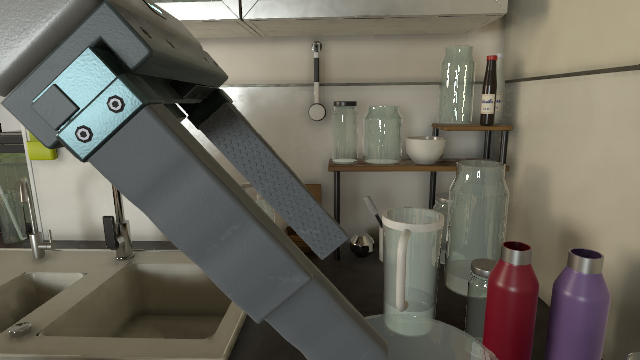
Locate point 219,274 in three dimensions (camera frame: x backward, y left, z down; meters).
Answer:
(-0.122, 0.032, 0.030)

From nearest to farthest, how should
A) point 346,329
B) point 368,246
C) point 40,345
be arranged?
point 346,329 → point 40,345 → point 368,246

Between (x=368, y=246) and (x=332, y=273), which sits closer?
(x=332, y=273)

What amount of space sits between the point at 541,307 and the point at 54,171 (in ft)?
4.781

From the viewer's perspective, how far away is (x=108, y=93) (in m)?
0.108

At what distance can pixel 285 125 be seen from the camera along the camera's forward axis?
118.4cm

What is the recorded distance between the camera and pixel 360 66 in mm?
1144

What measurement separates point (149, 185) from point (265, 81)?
1100 mm

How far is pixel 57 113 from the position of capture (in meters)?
0.110

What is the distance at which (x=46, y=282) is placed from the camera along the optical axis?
40.93 inches

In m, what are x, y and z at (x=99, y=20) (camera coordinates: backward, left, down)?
(-0.113, 0.065, -0.047)

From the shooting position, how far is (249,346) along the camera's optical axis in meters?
0.728

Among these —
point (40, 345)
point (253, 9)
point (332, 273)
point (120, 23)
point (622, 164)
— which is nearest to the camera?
point (120, 23)

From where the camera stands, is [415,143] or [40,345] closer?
[40,345]

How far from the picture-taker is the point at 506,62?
1093mm

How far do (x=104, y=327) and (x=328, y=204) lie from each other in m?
0.698

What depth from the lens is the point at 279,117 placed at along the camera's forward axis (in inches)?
46.43

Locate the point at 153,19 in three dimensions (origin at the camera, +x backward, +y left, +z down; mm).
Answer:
(-154, 67, -65)

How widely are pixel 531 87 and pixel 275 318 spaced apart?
100.3 centimetres

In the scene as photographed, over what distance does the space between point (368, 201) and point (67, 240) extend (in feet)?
3.383

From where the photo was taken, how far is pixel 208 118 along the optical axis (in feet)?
0.780

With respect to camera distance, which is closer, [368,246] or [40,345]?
[40,345]

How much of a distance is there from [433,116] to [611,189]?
56.1 cm
